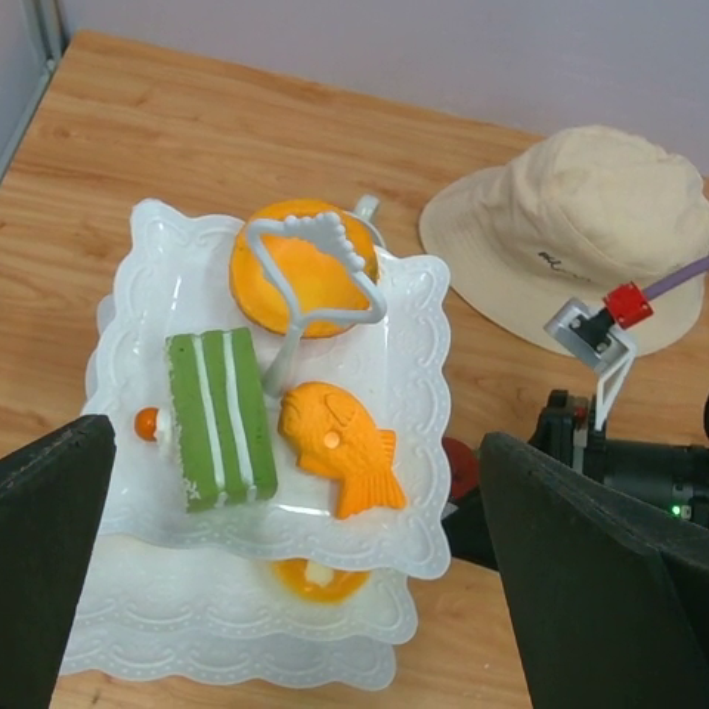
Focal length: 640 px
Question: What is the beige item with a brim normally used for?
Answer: It is normally worn on the head to provide shade from the sun.

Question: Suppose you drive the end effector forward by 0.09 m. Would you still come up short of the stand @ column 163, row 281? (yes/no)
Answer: Yes.

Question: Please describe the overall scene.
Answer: A tiered stand of white plates with decorative edges rests on a wooden table, and its top plate holds several items resembling food, including a green layered cake slice and an orange fish-shaped piece. A beige bucket hat lies to the right, near some black equipment with a small green light. Dark gripper fingers extend into view from the lower left and lower right.

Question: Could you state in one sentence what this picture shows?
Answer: The picture shows a robotic gripper's view of a white tiered serving stand holding dessert-like items on a wooden table, with a beige hat and black equipment nearby.

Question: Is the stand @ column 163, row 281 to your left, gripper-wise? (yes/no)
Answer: Yes.

